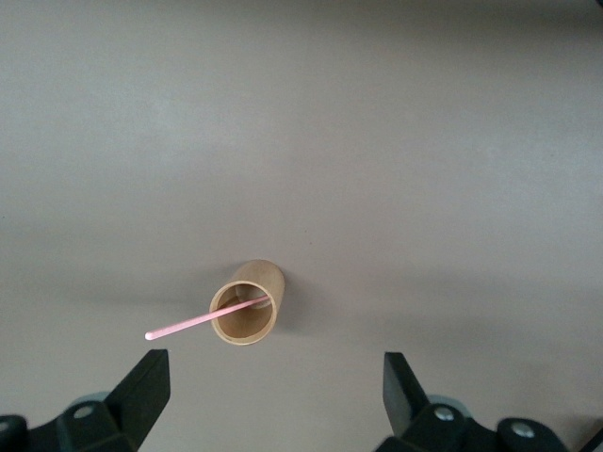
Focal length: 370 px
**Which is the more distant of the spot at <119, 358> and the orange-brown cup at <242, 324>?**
spot at <119, 358>

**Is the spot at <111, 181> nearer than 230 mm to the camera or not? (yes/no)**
No

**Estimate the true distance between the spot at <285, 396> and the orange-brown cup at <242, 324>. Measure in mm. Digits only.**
179

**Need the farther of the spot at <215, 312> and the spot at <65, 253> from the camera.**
spot at <65, 253>

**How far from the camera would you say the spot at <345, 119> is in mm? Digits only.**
520

